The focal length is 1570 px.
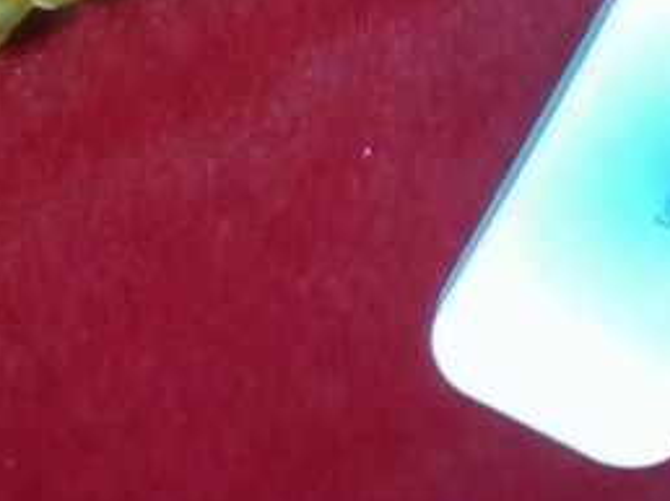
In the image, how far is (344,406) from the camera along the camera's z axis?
1.195 feet

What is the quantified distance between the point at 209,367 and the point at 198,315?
1.2 cm

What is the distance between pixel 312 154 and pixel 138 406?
0.071m

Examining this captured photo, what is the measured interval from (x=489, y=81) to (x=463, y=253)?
0.128 ft

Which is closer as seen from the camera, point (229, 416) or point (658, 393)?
point (658, 393)

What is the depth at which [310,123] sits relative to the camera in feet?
1.138

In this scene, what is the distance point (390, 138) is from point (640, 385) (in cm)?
7.4

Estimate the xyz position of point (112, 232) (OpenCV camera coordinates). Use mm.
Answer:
(-50, -4, 355)

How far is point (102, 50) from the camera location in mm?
344

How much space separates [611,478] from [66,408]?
126 mm

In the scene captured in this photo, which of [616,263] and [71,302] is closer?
[616,263]

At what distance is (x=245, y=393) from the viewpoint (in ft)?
1.195

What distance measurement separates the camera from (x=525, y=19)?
0.340m

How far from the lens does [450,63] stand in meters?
0.343

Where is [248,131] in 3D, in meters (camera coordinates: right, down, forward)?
(-0.019, -0.026, 0.348)

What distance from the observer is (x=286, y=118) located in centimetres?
34.7

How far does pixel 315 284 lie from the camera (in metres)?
0.357

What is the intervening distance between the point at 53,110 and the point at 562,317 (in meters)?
0.120

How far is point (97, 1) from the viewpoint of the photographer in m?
0.341

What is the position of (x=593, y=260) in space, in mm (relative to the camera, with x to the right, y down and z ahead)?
(53, 2, 325)

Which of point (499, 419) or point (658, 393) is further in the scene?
point (499, 419)
